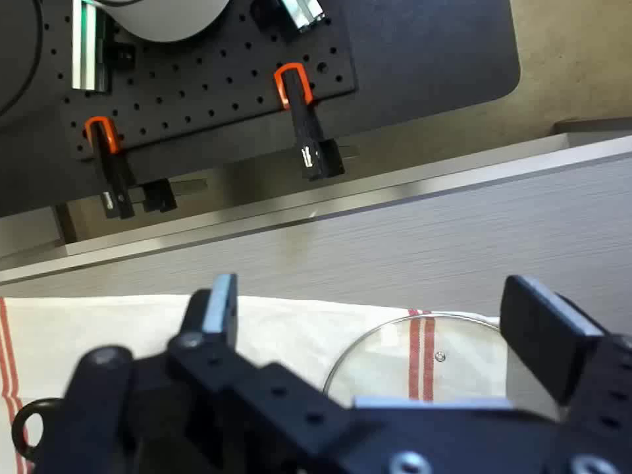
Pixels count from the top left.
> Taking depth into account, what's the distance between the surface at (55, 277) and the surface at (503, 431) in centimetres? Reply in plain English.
The direct distance between the surface at (55, 277) and the surface at (503, 431) works out to 60 centimetres.
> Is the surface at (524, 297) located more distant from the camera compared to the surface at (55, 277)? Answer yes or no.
no
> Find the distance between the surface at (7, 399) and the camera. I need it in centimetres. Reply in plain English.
The distance between the lens and the surface at (7, 399) is 62 centimetres.
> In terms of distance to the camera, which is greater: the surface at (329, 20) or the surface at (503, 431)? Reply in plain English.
Depth comparison of the surface at (329, 20) and the surface at (503, 431): the farther is the surface at (329, 20).
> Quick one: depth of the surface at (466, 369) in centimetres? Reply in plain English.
Relative to the camera, the surface at (466, 369) sits at a depth of 51 centimetres.
